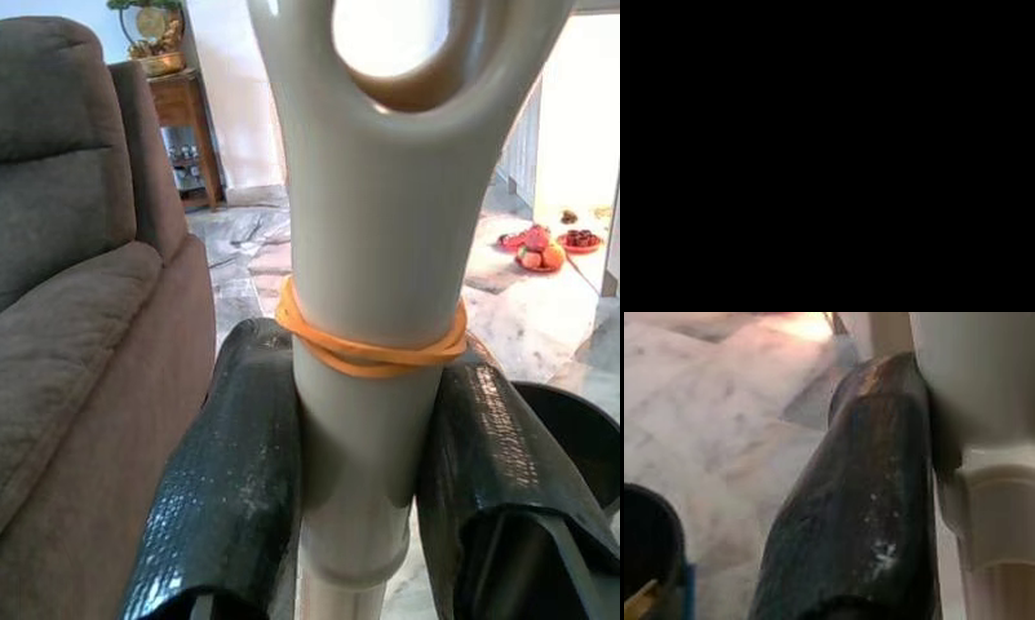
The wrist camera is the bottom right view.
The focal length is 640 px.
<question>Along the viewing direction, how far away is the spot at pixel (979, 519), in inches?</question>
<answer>3.2</answer>
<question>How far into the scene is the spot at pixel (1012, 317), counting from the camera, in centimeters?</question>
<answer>7.1</answer>
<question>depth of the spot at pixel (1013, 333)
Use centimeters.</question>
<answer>7.2</answer>
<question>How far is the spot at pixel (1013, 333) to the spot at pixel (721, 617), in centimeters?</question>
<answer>103.4</answer>
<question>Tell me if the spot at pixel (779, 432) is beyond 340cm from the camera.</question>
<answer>No</answer>
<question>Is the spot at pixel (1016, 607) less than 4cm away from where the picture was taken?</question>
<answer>No</answer>
